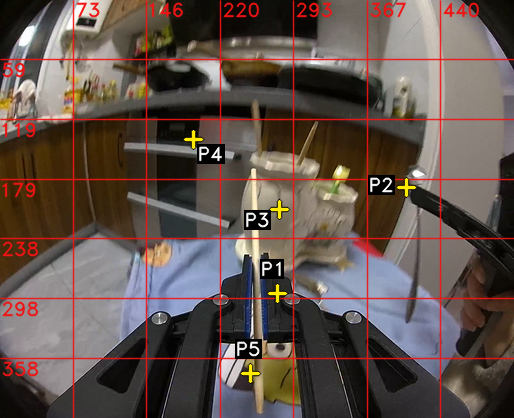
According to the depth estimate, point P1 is 3.4 inches from the camera.
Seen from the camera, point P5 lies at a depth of 5.4 inches.
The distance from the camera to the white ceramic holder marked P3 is 8.5 inches.
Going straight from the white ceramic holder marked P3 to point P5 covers 6.8 inches.
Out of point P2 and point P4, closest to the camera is point P2.
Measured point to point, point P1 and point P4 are 23.4 inches apart.
